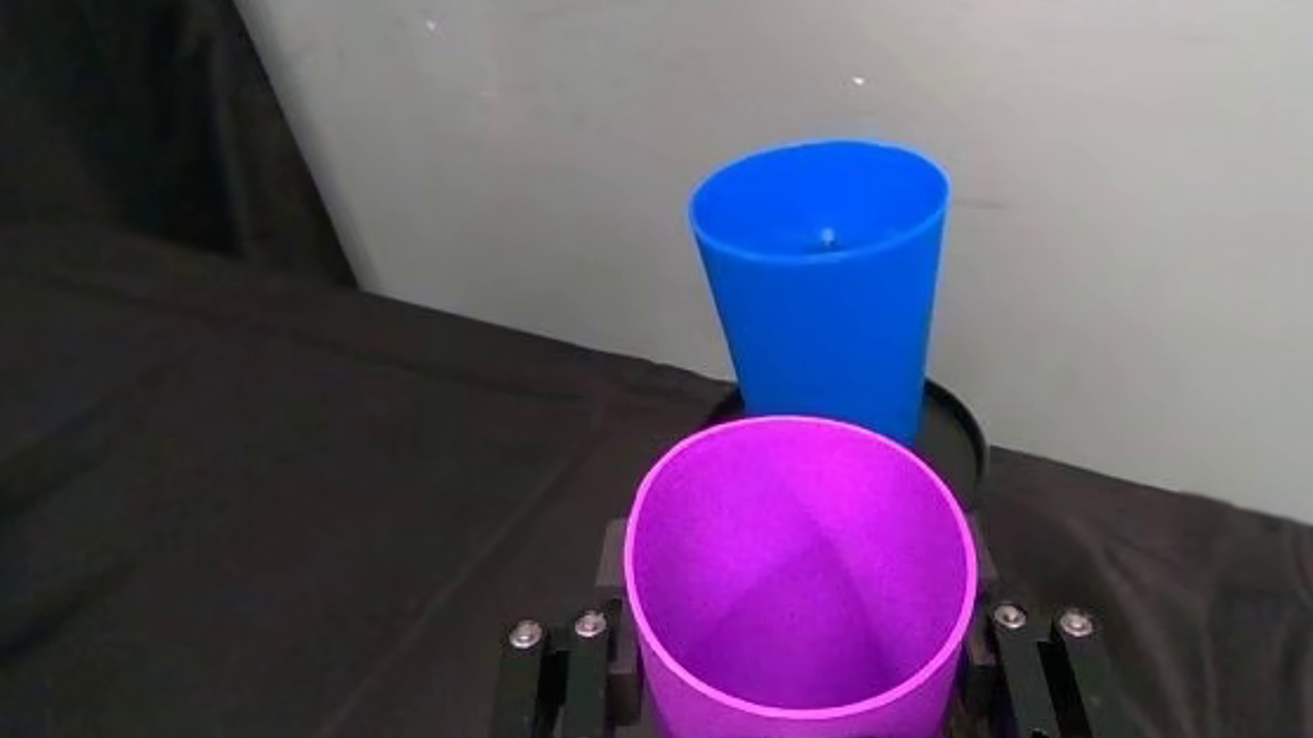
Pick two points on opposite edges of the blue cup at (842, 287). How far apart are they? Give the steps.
Real size ≈ 5.3 cm
Opposite edges: (706, 269), (933, 299)
Size in pixels = √((933 − 706)² + (299 − 269)²) = 229 px
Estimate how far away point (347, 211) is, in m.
1.035
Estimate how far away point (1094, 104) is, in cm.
59.9
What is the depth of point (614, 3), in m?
0.732
